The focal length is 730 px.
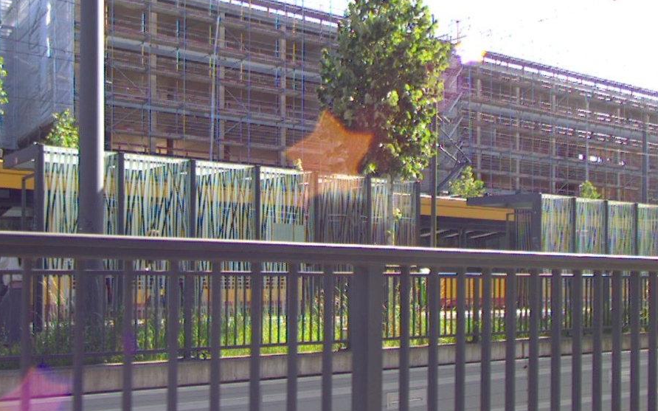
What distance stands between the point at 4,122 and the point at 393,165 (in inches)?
1743

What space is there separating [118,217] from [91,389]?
345 cm

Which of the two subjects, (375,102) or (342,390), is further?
(375,102)

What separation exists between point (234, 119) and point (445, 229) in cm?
3286

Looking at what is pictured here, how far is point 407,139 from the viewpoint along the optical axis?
12.2 metres

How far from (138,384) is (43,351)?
1.11 metres

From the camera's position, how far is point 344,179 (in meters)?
13.2

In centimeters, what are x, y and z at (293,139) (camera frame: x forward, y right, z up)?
(6254, -320, 534)

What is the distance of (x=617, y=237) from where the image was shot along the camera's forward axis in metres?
18.3

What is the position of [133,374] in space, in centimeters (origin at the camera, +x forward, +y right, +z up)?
(755, -212, -175)

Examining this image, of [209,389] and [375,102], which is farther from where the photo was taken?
[375,102]

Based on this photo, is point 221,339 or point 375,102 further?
point 375,102

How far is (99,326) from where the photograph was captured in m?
1.66

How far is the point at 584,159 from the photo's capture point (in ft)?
257

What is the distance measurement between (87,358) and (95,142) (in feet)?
8.99

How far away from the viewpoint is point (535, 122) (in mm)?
73461

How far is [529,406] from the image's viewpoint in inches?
460

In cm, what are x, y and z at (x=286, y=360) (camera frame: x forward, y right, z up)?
(886, -54, -183)

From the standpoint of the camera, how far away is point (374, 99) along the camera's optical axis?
11029 millimetres

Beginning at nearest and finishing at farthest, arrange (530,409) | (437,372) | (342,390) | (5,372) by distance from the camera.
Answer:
1. (5,372)
2. (342,390)
3. (437,372)
4. (530,409)

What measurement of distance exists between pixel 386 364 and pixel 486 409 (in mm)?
2103

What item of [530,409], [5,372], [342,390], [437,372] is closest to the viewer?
[5,372]

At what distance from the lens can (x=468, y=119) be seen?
222 feet
